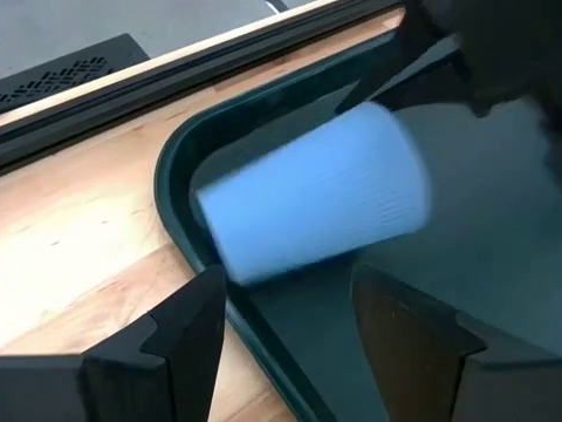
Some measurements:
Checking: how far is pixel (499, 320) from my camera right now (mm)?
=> About 269mm.
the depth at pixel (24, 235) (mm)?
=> 215mm or so.
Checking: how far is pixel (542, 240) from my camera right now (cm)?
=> About 31.3cm from the camera.
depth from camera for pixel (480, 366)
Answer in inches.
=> Around 2.2in.
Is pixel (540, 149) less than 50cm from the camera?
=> yes
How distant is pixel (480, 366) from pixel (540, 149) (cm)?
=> Best guess: 37.5cm.
